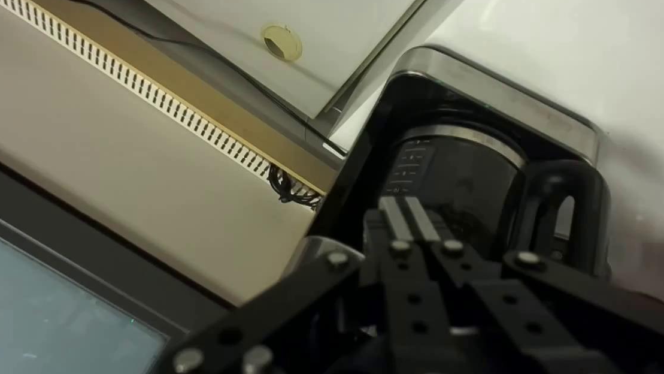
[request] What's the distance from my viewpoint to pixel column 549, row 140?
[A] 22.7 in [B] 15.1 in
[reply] B
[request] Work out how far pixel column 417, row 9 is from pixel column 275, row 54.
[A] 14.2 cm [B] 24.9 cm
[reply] B
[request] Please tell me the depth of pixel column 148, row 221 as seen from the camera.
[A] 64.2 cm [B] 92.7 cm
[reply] A
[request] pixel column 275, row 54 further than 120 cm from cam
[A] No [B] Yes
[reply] A
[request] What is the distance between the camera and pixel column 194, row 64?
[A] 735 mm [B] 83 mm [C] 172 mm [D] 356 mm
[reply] A
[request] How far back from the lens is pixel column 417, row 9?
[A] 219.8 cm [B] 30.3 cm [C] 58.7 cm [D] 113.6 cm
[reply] C
